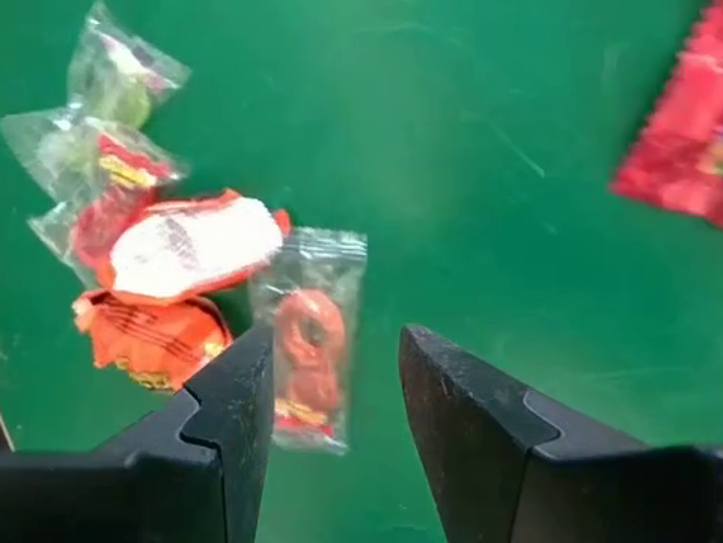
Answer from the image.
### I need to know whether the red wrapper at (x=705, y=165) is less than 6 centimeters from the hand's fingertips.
nope

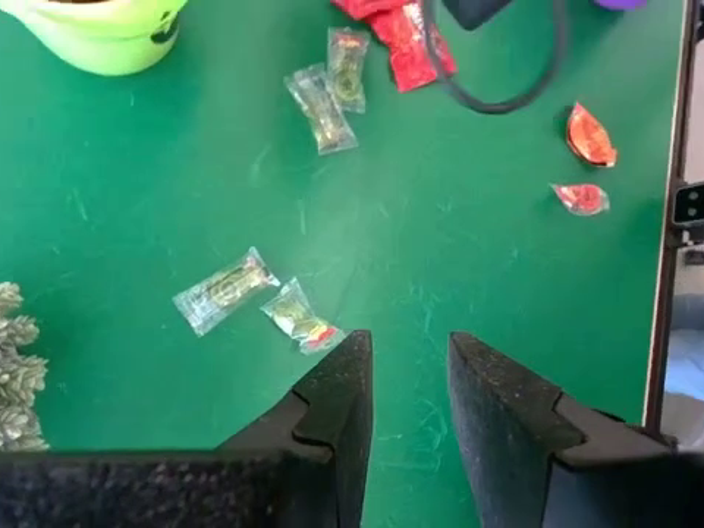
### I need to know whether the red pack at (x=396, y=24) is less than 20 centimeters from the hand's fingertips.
nope

